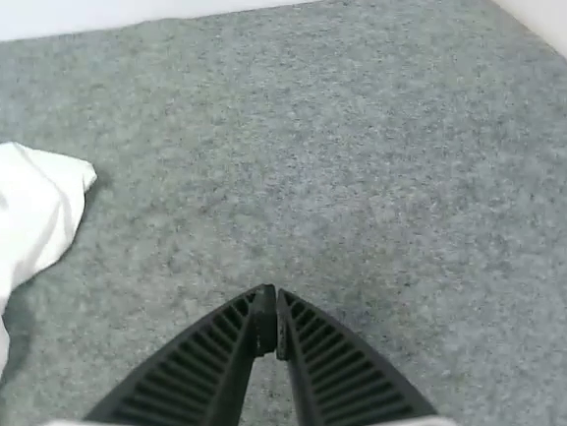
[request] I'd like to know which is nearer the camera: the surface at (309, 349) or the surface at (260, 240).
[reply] The surface at (309, 349)
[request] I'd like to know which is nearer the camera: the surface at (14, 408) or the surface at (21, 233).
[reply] The surface at (14, 408)
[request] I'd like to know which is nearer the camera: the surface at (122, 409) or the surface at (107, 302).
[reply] The surface at (122, 409)
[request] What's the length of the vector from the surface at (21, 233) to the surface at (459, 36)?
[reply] About 42.3 cm
